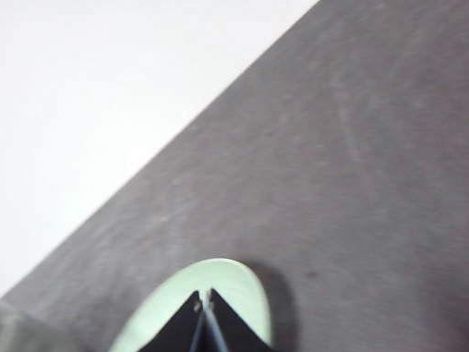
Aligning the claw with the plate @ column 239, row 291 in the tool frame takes 2.9 centimeters to the right and 10.4 centimeters down.
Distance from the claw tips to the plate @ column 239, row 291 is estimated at 20.9 centimeters.
